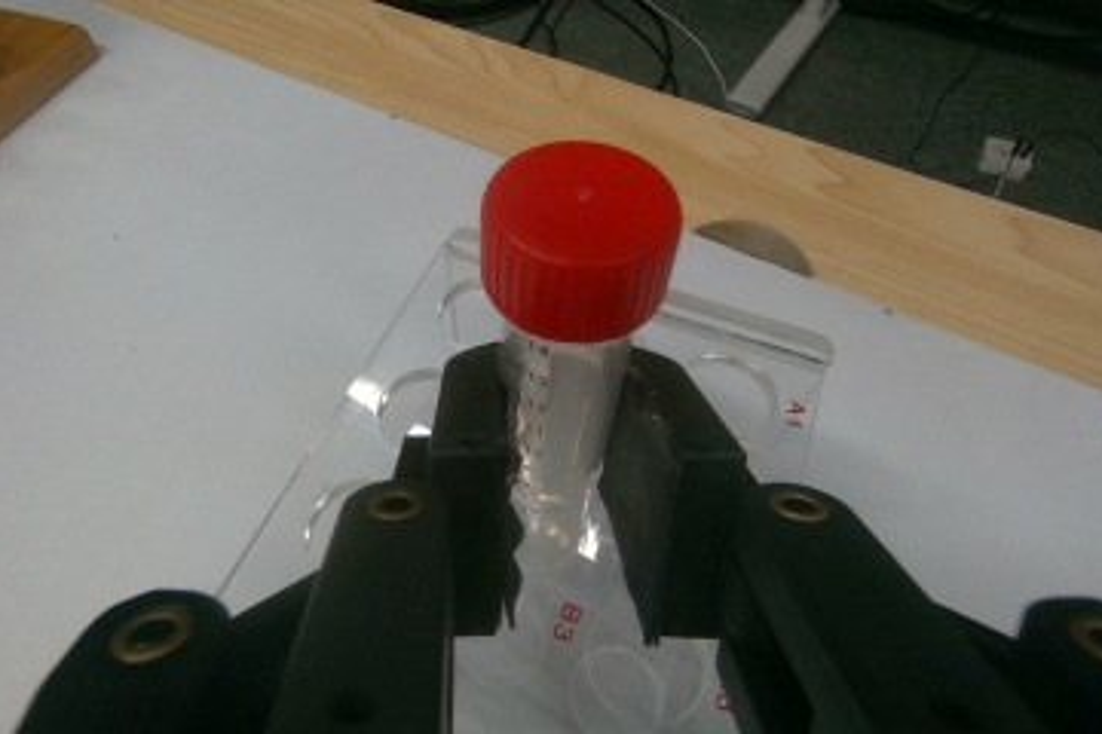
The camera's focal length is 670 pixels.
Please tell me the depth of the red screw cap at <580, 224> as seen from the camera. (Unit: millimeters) 54 millimeters.
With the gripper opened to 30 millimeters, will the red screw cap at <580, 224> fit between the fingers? Yes.
